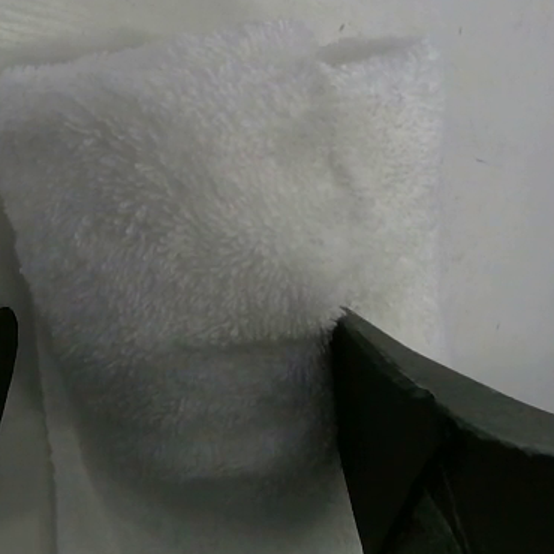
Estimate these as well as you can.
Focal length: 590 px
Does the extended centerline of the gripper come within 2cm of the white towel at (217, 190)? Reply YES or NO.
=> NO.
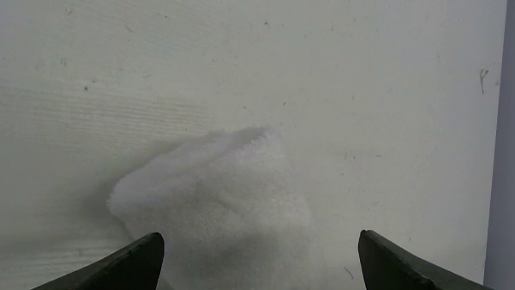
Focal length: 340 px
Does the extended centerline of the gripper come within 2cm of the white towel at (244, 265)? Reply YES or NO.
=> NO.
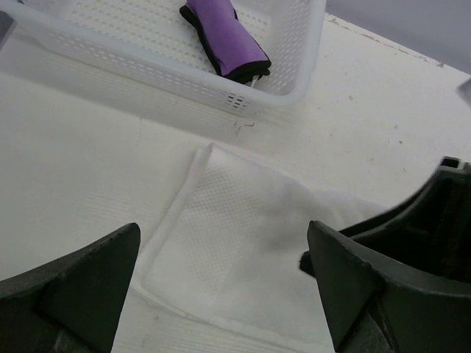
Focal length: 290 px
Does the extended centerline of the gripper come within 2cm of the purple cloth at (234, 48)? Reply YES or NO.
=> NO.
